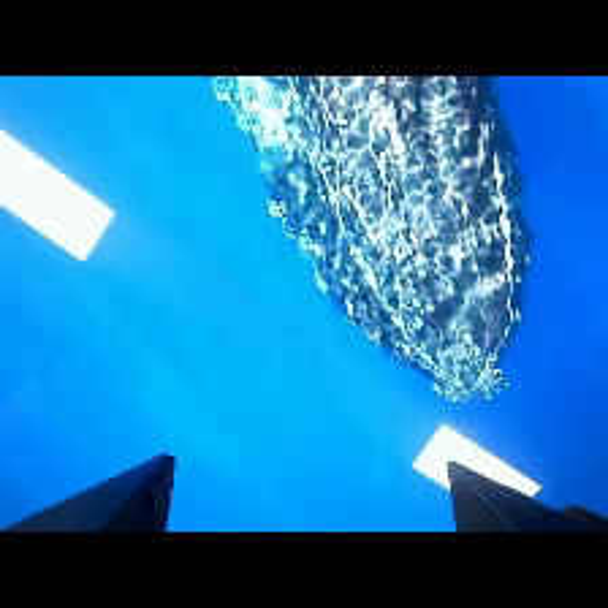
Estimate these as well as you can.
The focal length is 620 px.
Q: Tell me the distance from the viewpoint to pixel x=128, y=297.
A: 33.9 centimetres, roughly.
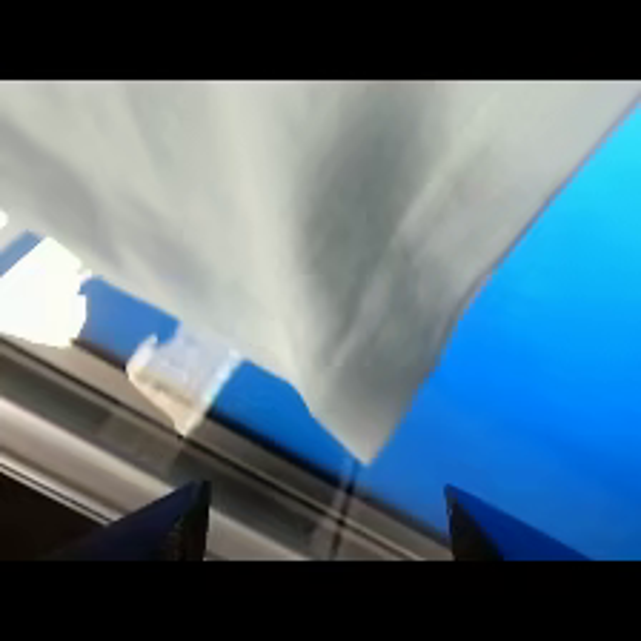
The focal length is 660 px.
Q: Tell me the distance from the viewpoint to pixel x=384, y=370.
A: 17.9 centimetres, roughly.
